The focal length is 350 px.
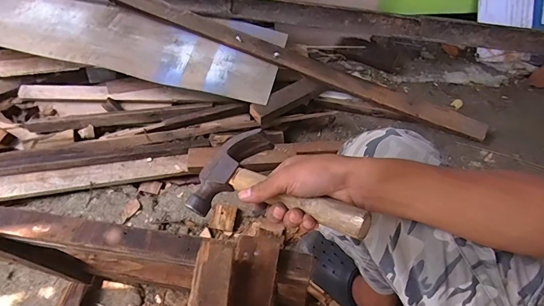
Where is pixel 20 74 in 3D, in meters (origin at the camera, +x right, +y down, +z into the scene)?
(-0.757, -0.236, 1.123)

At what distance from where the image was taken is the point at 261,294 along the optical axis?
1.544ft

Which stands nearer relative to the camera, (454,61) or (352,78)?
(352,78)

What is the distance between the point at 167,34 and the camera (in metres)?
1.042

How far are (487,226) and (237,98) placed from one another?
728 mm

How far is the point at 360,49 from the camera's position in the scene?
1.123 m

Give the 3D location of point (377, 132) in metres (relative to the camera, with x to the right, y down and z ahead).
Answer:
(0.128, -0.024, 0.415)

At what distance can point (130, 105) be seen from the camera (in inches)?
42.34

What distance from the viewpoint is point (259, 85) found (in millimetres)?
994

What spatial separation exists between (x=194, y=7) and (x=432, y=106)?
755 mm

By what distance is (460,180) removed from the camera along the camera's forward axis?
13.21 inches

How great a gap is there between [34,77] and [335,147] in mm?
936

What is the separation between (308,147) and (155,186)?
0.434 meters

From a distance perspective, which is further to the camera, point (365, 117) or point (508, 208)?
point (365, 117)

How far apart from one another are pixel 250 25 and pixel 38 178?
28.15 inches

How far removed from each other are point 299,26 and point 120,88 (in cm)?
58.0

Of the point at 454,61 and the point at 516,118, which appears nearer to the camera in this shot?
the point at 516,118

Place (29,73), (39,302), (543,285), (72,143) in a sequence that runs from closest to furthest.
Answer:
1. (543,285)
2. (39,302)
3. (72,143)
4. (29,73)

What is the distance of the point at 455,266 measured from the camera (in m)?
0.359

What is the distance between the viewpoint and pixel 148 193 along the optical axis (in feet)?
3.190

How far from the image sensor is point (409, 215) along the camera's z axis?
34.5 centimetres

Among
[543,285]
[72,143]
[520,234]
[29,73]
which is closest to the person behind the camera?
[520,234]

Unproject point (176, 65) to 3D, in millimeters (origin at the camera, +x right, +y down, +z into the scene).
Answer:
(-264, -241, 1002)
